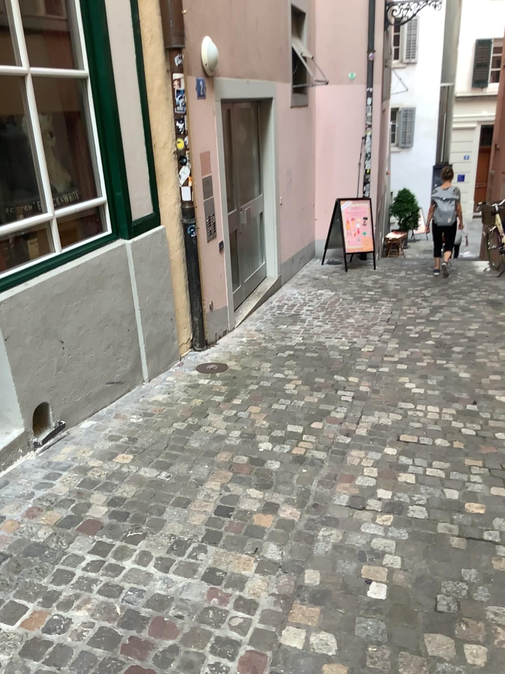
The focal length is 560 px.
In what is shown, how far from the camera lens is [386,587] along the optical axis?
213 cm

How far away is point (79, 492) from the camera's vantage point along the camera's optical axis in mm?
2701

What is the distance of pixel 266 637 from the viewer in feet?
6.29

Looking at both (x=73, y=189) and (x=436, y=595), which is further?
(x=73, y=189)

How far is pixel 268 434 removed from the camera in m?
3.40

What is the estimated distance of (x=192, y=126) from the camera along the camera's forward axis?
4.46m

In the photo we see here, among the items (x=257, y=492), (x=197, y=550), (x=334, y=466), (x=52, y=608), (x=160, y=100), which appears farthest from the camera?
(x=160, y=100)

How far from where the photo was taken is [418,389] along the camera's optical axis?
4168mm

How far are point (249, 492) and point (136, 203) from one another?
2222mm

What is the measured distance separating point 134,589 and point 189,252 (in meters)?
3.09

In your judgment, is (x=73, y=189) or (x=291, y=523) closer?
(x=291, y=523)

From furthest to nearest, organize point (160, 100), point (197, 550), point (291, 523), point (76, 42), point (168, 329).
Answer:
1. point (168, 329)
2. point (160, 100)
3. point (76, 42)
4. point (291, 523)
5. point (197, 550)

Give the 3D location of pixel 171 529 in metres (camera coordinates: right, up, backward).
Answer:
(-0.35, -0.88, -2.46)

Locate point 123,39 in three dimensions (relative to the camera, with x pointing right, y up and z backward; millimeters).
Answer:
(-836, 1896, -3650)

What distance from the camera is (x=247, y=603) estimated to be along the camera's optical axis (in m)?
2.05

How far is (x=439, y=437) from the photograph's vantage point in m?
3.39

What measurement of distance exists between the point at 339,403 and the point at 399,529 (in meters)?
1.49

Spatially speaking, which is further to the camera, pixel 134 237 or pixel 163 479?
pixel 134 237

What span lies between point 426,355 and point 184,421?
2.42 m

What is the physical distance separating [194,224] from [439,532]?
3143mm

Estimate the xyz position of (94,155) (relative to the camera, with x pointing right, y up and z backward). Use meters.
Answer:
(-0.99, 1.10, -3.52)

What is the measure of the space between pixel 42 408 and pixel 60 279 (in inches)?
28.4

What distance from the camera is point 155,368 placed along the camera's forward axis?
4336 millimetres
